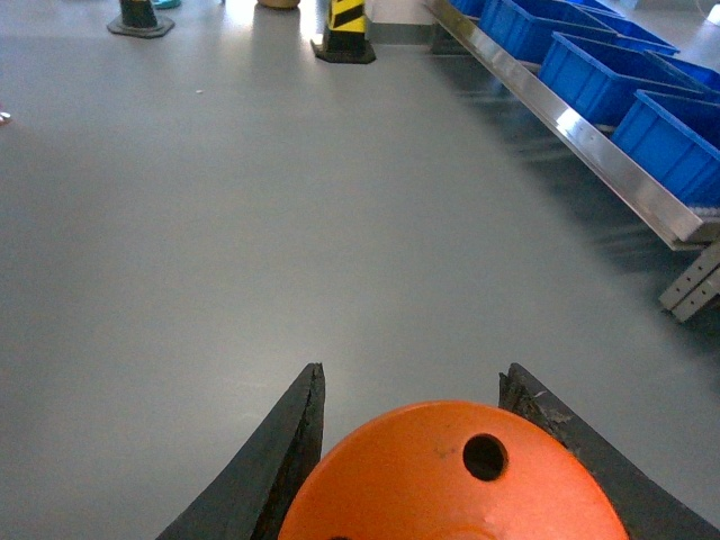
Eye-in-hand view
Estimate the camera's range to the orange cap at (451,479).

6.1 centimetres.

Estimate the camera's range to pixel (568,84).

163.4 centimetres.

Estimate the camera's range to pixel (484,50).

201.2 centimetres.

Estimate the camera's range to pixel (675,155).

128.5 centimetres.

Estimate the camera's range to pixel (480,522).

5.8 centimetres.

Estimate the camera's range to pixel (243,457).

8.4 centimetres.

